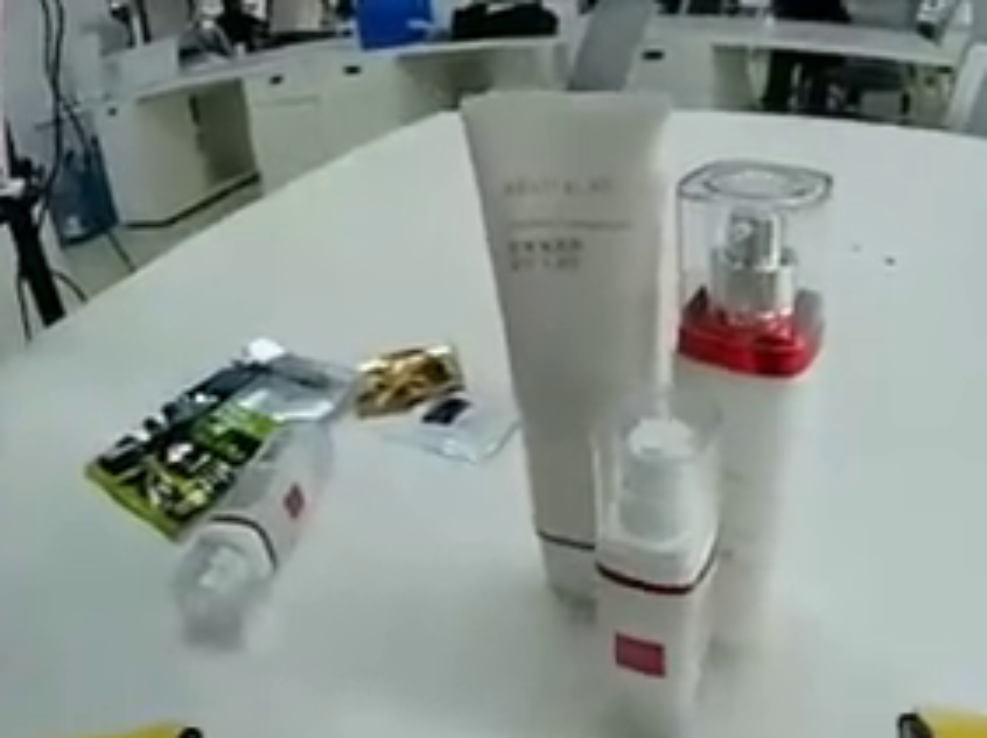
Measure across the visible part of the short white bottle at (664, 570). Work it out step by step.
True size ≈ 3.0 cm
Endpoints: (596, 570), (712, 570)
Size in pixels = 712 - 596 = 116 px
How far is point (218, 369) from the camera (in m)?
0.48
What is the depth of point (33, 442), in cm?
42.8
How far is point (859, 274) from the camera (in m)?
0.53
